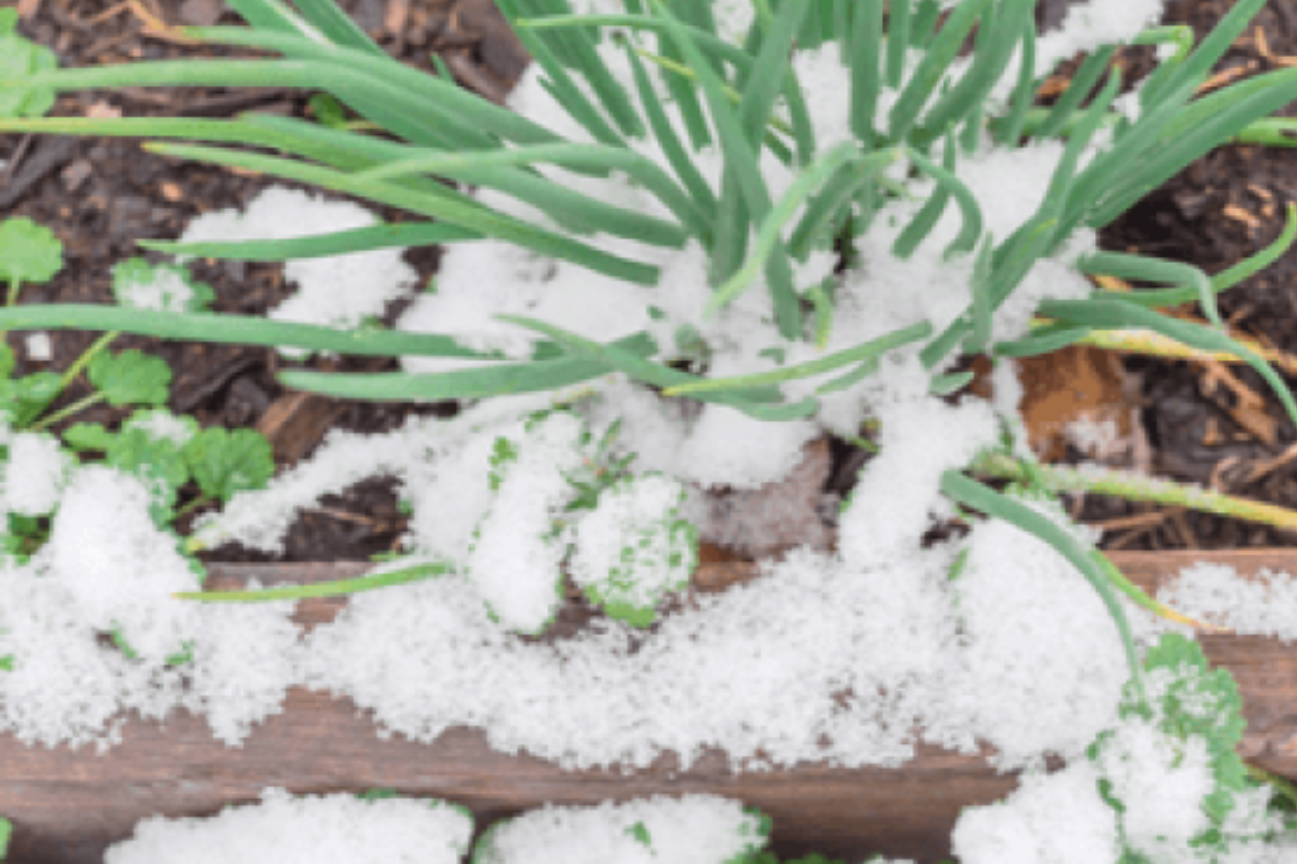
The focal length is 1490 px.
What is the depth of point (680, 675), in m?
0.476
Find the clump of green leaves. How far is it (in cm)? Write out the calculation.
Pixel: (1185, 720)
Edge pixels: (1167, 633), (1220, 846)
Span in pixels = √((1220 − 1167)² + (846 − 633)²) = 219 px
Actual span ≈ 6.5 cm
Distance = focal length × actual span ÷ span in pixels = 1490 × 6.5 ÷ 219 = 44.2 cm
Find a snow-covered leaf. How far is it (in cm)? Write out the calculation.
Pixel: (158, 286)
Edge pixels: (111, 277), (214, 296)
Span in pixels = √((214 − 111)² + (296 − 277)²) = 105 px
Actual span ≈ 3.9 cm
Distance = focal length × actual span ÷ span in pixels = 1490 × 3.9 ÷ 105 = 55.3 cm
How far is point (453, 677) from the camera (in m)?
0.477
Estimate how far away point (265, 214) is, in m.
0.569
